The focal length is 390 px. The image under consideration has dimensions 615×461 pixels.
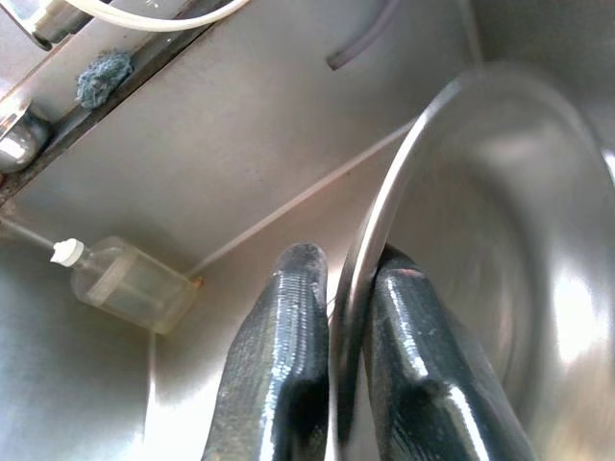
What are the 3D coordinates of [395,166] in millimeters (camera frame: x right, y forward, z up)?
(19, 85, 14)

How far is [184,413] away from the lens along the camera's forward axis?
1.333 feet

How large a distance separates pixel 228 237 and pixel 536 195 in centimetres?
39.6

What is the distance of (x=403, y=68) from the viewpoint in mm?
401

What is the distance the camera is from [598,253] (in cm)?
17.8

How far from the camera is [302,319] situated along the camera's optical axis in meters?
0.065

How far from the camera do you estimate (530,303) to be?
174 millimetres

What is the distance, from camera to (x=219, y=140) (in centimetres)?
41.1

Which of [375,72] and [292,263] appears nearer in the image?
[292,263]

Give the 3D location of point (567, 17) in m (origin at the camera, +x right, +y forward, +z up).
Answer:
(0.178, 0.263, 0.146)

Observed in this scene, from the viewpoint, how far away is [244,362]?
6.1cm

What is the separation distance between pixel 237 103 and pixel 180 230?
0.183 m

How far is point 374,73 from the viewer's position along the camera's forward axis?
15.70 inches

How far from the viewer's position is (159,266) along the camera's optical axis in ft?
1.523

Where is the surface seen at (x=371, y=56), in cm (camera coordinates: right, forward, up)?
(6.1, 38.6, 17.5)

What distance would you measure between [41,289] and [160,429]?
0.195 meters

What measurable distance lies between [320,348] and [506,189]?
0.135 metres

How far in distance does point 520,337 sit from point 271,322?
0.150 m

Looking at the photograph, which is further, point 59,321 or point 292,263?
point 59,321

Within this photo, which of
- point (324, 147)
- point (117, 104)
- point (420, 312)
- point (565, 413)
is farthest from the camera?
point (324, 147)

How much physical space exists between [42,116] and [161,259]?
0.208 metres

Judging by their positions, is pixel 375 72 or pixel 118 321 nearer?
pixel 375 72

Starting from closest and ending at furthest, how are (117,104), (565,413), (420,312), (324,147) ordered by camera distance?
(420,312) < (565,413) < (117,104) < (324,147)
